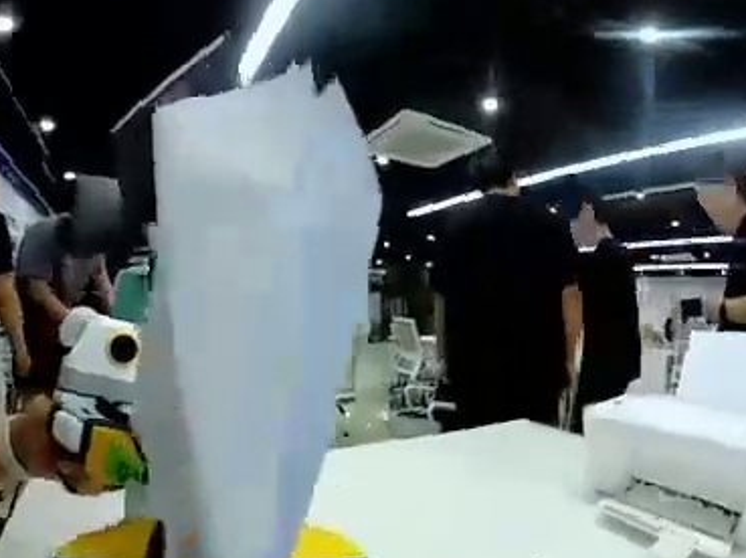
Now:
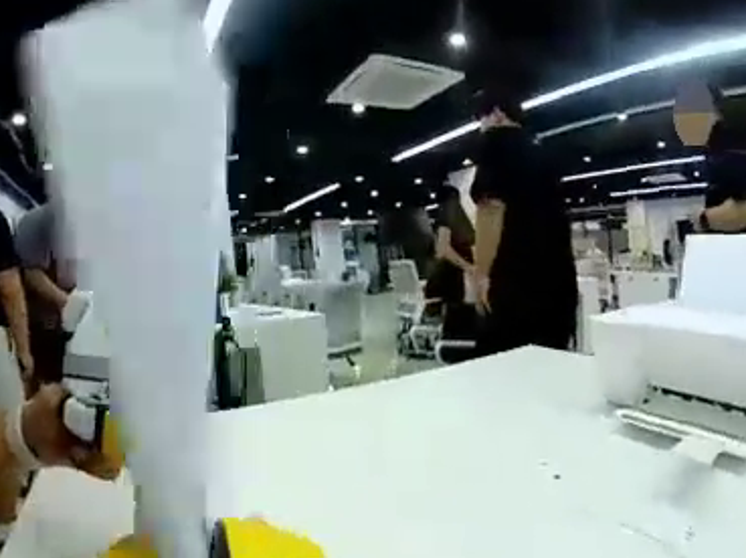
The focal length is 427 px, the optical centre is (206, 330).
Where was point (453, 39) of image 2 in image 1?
[486, 104]
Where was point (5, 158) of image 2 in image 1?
[27, 162]
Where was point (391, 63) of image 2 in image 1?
[421, 121]
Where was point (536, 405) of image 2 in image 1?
[523, 485]
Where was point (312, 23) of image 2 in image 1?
[348, 69]
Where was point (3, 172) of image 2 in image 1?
[23, 176]
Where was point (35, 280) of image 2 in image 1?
[37, 290]
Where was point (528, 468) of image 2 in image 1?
[507, 550]
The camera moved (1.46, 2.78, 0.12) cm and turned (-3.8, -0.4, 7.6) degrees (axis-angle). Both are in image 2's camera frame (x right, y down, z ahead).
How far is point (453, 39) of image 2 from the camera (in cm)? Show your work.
Match in image 1: (486, 104)
Lens distortion: too large to triangulate
Estimated depth ~ 217.9 cm
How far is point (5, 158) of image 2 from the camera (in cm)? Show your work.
Match in image 1: (27, 162)
Lens distortion: too large to triangulate
Estimated depth ~ 399.5 cm
